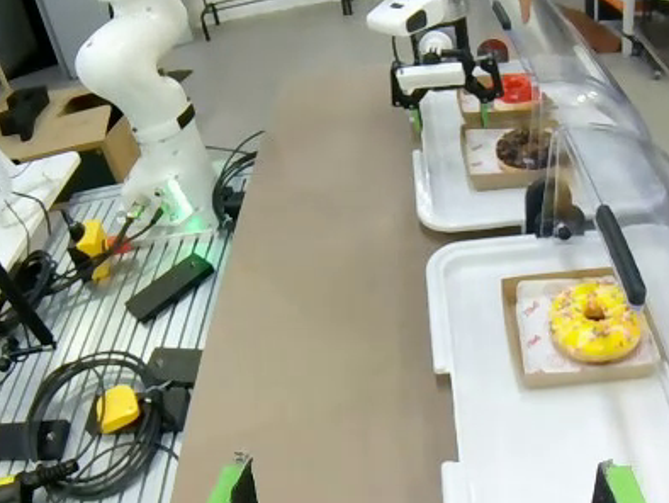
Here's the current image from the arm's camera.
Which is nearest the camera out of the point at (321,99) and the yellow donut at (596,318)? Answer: the yellow donut at (596,318)
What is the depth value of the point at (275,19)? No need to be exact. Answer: about 409 centimetres
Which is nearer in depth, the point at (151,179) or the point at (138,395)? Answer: the point at (138,395)
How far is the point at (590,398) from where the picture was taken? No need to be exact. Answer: about 52 centimetres
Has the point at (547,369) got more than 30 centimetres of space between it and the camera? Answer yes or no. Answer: yes
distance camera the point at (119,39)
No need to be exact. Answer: about 89 centimetres
